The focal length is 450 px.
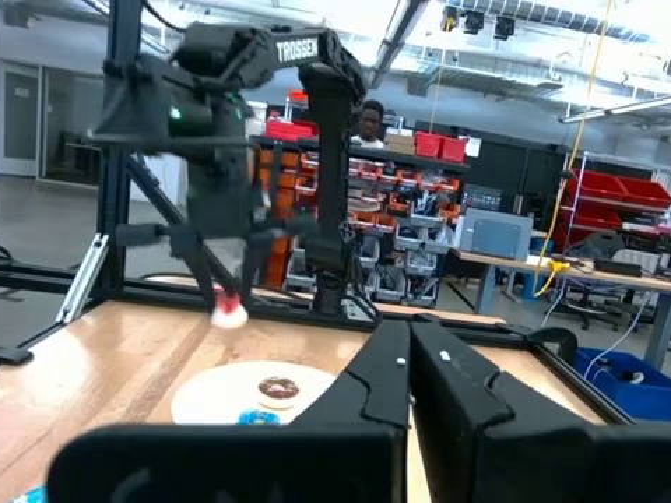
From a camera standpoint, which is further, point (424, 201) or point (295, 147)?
point (295, 147)

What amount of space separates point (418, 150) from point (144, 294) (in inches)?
75.92

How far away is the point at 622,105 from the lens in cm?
457.3

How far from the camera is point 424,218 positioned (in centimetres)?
232.2

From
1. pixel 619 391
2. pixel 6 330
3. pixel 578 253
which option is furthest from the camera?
pixel 578 253

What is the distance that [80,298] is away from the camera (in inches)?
26.58

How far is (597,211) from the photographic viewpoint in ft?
11.442

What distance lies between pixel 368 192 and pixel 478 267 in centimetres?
78.9

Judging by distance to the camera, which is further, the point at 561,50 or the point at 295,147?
the point at 561,50

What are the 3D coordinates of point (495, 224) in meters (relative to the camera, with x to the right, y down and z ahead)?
(0.811, -0.137, 2.236)

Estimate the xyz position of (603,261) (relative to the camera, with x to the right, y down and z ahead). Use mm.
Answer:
(1551, 61, 2508)

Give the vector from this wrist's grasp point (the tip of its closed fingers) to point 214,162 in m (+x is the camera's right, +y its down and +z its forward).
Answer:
(-0.126, -0.099, 0.307)

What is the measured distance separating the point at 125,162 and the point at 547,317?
3035 millimetres

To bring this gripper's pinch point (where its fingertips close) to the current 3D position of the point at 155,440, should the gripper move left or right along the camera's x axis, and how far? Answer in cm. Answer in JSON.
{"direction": "left", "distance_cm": 3.1}

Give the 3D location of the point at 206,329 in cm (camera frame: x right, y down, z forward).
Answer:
(-19.4, 11.7, 69.4)

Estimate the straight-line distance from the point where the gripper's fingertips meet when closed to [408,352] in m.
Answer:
0.028

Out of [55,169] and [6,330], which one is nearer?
[6,330]

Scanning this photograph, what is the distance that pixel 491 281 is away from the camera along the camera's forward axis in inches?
98.38

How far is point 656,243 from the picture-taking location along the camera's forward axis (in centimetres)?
284.9

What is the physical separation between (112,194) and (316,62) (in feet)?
1.265

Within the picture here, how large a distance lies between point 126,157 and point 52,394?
15.19 inches

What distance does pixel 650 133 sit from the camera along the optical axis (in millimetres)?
4726

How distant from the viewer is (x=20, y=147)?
15.565 ft

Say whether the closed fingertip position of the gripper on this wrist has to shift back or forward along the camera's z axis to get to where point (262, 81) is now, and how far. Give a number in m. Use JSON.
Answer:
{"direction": "forward", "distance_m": 0.336}

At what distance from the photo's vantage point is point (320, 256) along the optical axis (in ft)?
2.409

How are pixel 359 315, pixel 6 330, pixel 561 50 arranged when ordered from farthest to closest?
pixel 561 50 → pixel 6 330 → pixel 359 315
